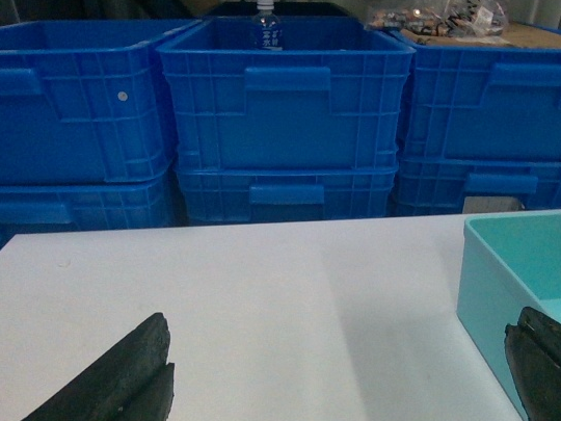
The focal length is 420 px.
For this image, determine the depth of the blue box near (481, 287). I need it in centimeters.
Close to 33 cm.
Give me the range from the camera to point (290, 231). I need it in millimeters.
Looks like 538 mm.
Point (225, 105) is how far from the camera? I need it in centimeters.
The depth is 54 cm.
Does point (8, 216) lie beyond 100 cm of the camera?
no
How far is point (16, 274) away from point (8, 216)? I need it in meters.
Close to 0.12 m.
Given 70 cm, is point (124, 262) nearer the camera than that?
yes
